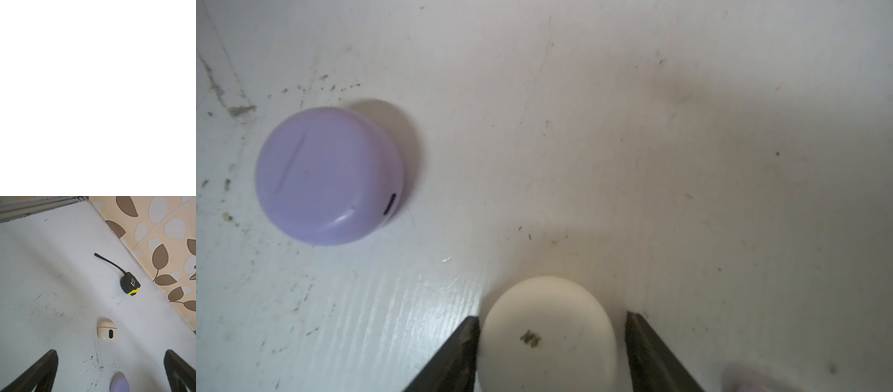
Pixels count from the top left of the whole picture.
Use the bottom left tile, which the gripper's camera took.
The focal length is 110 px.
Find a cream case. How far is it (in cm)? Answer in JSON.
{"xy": [107, 331], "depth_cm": 26.7}
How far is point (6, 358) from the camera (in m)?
0.164
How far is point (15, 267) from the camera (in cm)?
21.1
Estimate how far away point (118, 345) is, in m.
0.296
